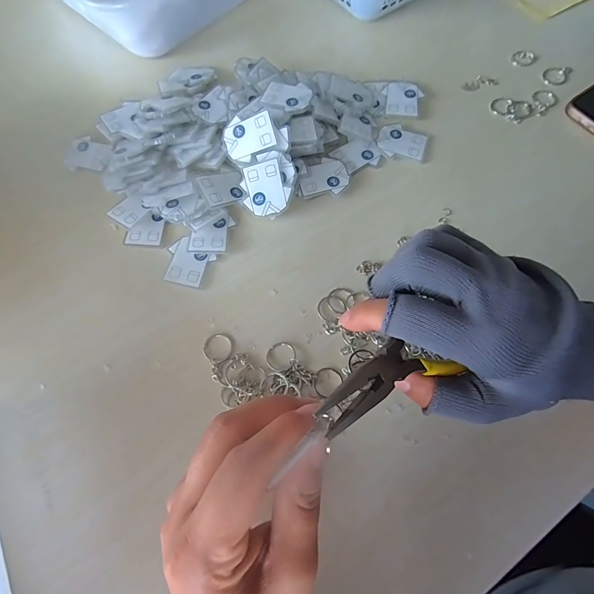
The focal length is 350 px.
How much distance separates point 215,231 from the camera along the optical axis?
327mm

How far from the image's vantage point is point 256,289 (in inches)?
12.26

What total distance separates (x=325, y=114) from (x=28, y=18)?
1.697 feet

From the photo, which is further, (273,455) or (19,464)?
(19,464)

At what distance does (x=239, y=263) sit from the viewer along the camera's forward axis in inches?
12.60

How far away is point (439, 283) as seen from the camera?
6.39 inches

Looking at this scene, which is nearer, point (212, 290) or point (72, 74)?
point (212, 290)

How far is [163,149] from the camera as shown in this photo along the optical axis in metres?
0.351

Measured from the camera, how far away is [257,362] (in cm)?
28.6

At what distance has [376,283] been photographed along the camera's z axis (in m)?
0.183

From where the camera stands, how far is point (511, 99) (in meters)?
0.378

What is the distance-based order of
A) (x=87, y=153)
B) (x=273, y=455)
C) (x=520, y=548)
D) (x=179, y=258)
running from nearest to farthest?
(x=273, y=455), (x=520, y=548), (x=179, y=258), (x=87, y=153)

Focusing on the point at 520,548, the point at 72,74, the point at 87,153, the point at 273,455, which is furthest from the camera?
the point at 72,74

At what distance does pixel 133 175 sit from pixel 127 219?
46 mm

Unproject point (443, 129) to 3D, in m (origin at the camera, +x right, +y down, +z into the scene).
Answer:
(0.154, -0.177, 0.365)

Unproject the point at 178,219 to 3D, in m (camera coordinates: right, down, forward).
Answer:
(-0.110, -0.072, 0.319)

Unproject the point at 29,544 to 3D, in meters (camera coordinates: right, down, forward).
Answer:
(-0.186, 0.173, 0.241)

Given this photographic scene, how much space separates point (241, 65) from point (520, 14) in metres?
0.371

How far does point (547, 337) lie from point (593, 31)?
48.8 cm

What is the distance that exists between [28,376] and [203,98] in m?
0.316

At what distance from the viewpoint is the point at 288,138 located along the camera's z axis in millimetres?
328

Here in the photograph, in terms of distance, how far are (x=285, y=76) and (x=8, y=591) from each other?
19.53 inches
